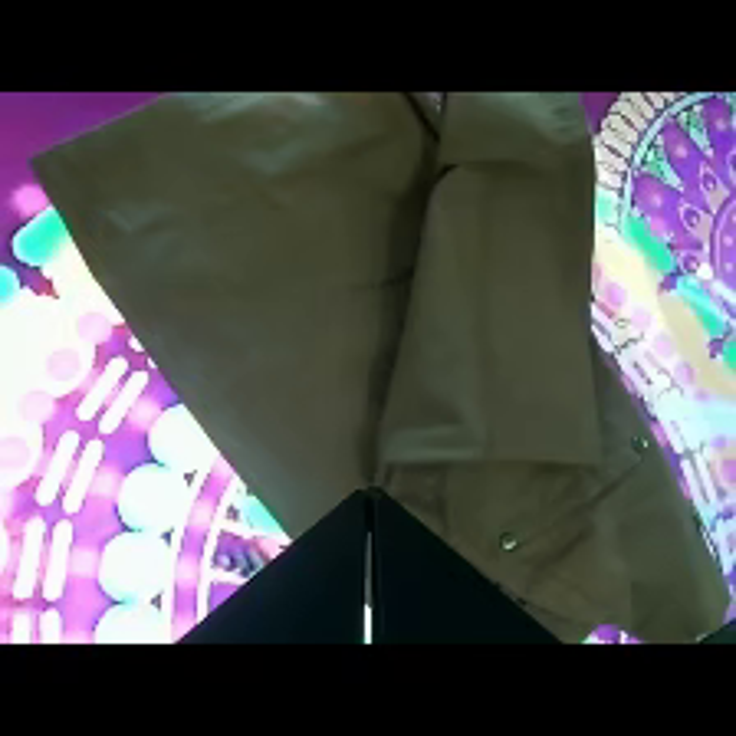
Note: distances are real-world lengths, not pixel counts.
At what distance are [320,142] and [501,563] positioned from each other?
268mm

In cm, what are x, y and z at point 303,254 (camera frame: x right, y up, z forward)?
(-2.4, 7.5, 46.1)

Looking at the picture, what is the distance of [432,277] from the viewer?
44.5cm

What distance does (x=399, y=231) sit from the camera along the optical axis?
1.555ft

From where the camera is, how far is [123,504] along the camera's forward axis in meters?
0.43

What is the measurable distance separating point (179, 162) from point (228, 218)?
4.4 cm

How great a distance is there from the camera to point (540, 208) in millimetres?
483

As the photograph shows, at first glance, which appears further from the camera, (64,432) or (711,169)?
(711,169)

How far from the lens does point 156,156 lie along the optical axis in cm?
45.8

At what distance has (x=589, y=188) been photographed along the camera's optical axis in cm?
48.9

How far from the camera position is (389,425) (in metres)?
0.43

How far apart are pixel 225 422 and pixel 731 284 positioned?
1.240 feet

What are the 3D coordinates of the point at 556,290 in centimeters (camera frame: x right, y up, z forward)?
(12.7, 5.5, 47.2)

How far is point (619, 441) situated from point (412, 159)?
8.26 inches

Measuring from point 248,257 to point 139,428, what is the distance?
115 mm

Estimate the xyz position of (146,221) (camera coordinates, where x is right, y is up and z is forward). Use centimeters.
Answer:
(-11.3, 9.2, 45.0)

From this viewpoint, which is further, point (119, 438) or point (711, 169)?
point (711, 169)

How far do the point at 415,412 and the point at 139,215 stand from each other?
19.3 cm

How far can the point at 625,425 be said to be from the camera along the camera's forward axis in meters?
0.46

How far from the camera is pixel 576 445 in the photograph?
17.61 inches
